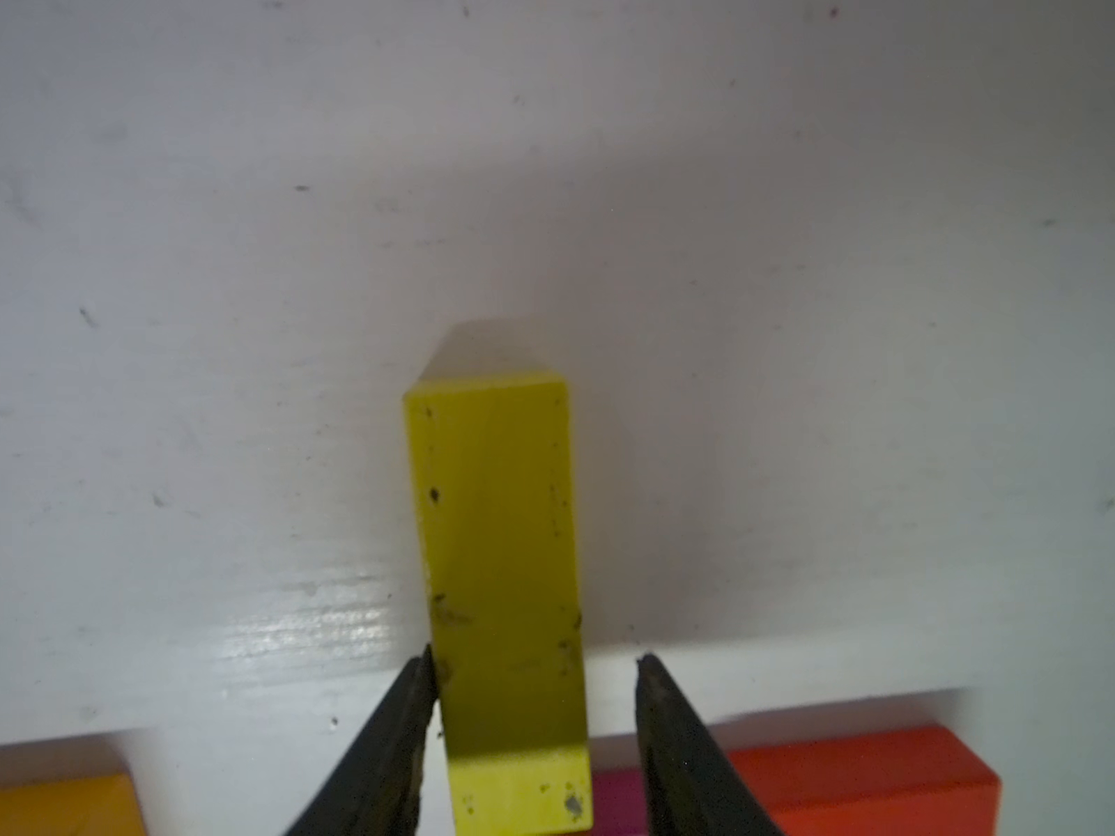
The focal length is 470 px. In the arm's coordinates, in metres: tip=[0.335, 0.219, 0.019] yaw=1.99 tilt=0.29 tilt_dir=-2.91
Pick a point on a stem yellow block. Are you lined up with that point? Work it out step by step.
Stem yellow block: pixel (501, 544)
Going straight down, the gripper lands at: (524, 682)
Gap right in the image ≈ -0.004 m
Gap up in the image ≈ 0.030 m
Image right, in the arm's axes = (cos(yaw), sin(yaw)) = (cos(1.99), sin(1.99)) = (-0.407, 0.913)
Image up, in the arm's axes = (-sin(yaw), cos(yaw)) = (-0.913, -0.407)
Move = gap right × image right + gap up × image up = -0.004 × (-0.407, 0.913) + 0.030 × (-0.913, -0.407) = (-0.026, -0.016) m
New position = tip + move = (0.335, 0.219) + (-0.026, -0.016) = (0.309, 0.203) m
Length of the move = √((-0.026)² + (-0.016)²) = 0.031 m
Lined up (within 0.02 m)? 0.031 ≥ 0.02, so no
